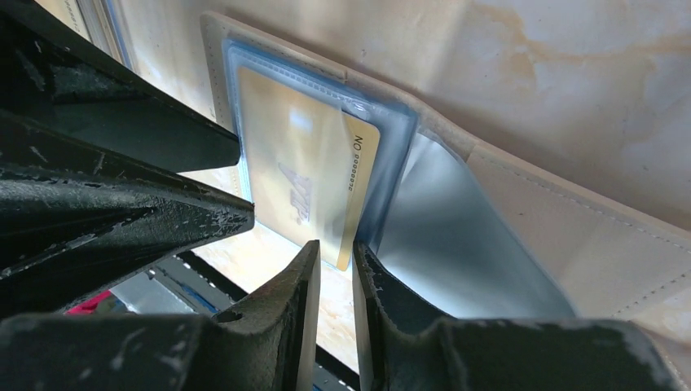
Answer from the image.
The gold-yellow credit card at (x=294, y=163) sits 0.133 m from the camera.
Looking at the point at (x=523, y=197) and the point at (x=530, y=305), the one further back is the point at (x=530, y=305).
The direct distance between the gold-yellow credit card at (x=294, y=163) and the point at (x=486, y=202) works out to 0.069 m.
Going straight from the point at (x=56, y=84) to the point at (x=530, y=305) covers 0.165 m.
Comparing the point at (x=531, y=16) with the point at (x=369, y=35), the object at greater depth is the point at (x=369, y=35).
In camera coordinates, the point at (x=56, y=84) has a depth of 0.103 m.
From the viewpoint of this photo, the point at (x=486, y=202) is 0.103 m away.
